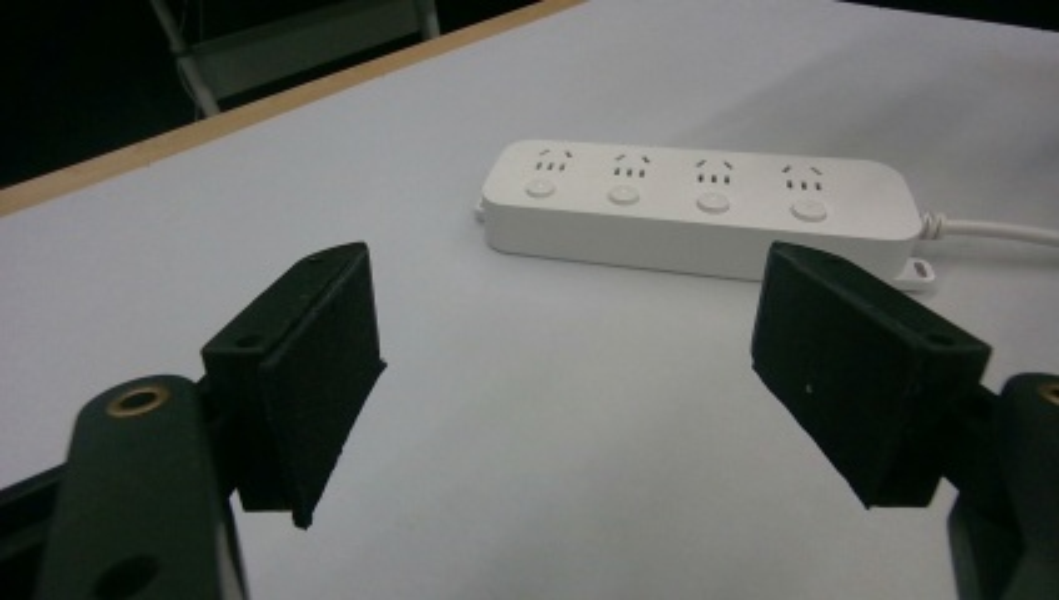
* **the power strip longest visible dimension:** 201 millimeters
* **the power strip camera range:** 261 millimeters
